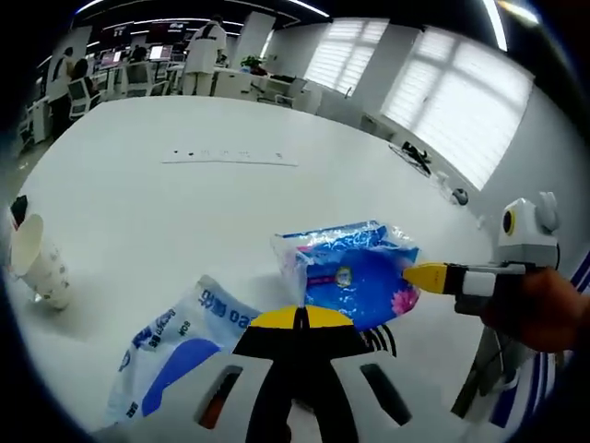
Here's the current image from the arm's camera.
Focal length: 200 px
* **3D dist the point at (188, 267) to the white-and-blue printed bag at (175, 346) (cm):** 8.7
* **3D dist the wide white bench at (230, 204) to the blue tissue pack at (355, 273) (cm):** 19.5
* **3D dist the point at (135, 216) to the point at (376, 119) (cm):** 298.5
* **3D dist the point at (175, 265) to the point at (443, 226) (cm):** 73.9
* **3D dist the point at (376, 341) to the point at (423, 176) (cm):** 116.5
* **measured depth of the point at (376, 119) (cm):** 242.9
